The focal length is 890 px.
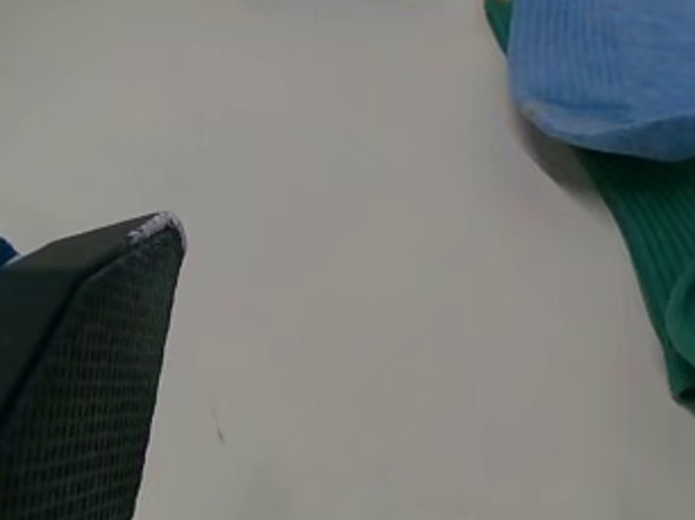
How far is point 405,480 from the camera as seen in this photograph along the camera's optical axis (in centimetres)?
21.0

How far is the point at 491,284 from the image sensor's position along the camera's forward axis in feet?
0.797

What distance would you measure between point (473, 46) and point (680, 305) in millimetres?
124

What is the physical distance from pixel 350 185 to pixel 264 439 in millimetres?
80

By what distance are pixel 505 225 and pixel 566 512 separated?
82 millimetres

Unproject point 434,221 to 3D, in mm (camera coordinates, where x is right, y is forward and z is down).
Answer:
(25, 253, -11)

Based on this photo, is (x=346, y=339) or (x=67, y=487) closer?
(x=67, y=487)

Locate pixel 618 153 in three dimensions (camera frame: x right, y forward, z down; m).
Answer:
(0.076, 0.243, -0.030)

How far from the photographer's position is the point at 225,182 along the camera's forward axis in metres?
0.258

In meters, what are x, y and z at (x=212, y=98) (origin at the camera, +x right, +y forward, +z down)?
(-0.042, 0.276, -0.050)

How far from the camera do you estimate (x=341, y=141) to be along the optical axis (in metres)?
0.268

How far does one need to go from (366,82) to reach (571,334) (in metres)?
0.104

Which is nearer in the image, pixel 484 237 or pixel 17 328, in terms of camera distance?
pixel 17 328

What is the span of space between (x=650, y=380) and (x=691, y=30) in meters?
0.134

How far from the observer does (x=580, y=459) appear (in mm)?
215

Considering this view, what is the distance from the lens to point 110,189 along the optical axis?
0.254 meters

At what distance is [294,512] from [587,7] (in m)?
0.197

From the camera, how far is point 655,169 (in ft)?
0.862

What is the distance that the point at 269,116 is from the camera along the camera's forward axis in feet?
0.896

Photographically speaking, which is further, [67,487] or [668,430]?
[668,430]

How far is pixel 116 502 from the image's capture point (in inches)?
3.35
